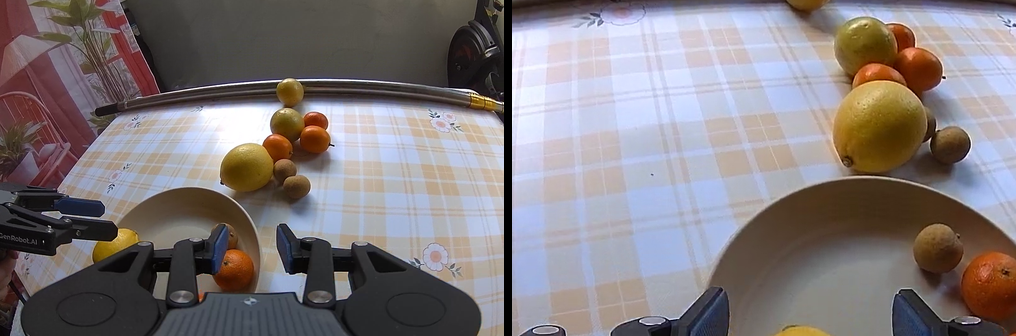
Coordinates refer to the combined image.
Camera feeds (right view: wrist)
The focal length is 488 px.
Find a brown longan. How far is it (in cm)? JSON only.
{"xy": [937, 248], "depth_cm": 25.4}
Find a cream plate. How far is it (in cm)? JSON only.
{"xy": [752, 246], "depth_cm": 23.4}
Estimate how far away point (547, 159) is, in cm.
26.2
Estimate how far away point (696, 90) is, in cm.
32.6
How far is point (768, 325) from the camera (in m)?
0.228
